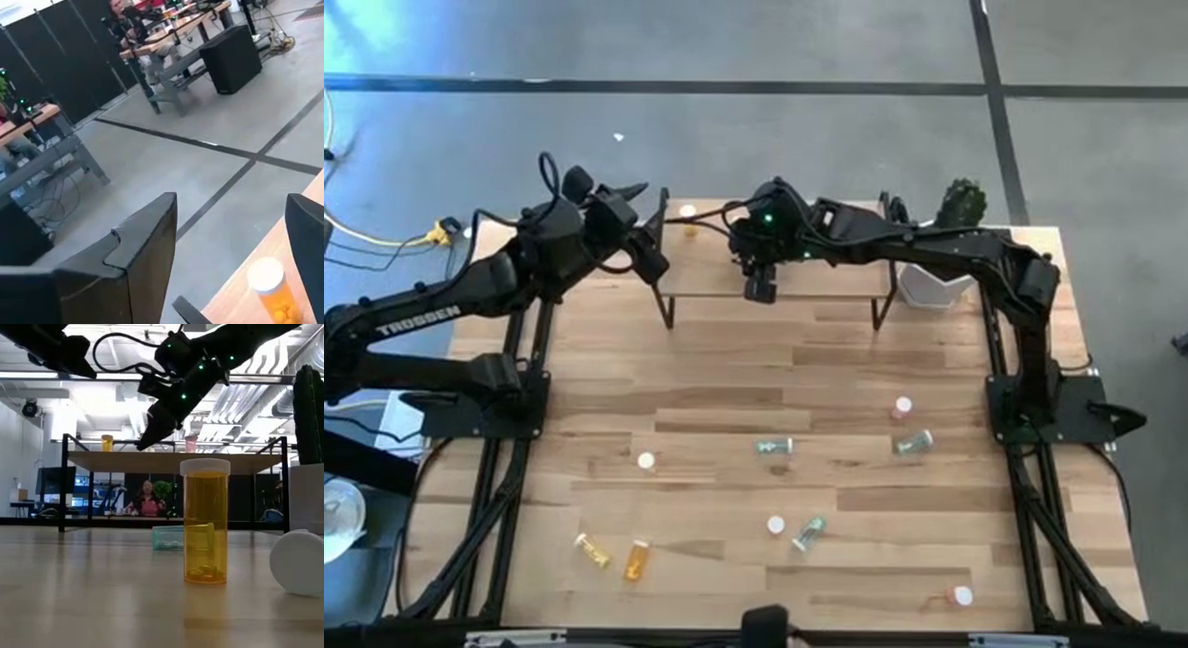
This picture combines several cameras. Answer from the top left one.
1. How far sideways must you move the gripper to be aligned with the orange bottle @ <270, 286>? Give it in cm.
Close to 3.0 centimeters to the right.
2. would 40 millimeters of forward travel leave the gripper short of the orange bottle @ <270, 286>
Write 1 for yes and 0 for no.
1
